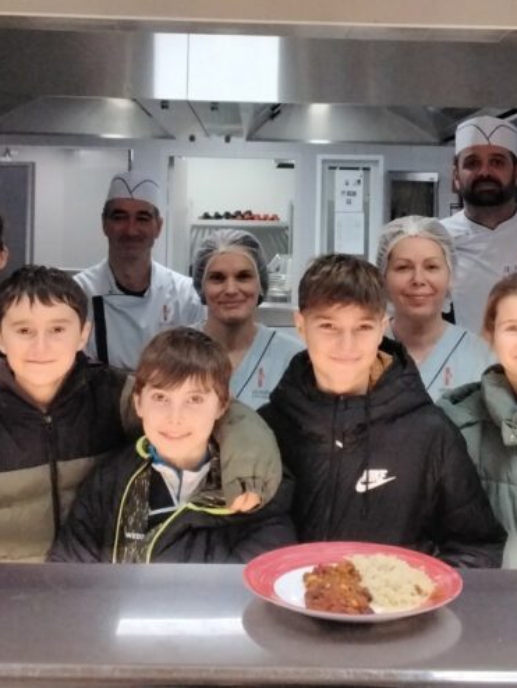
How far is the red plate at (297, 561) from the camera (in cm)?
117.7
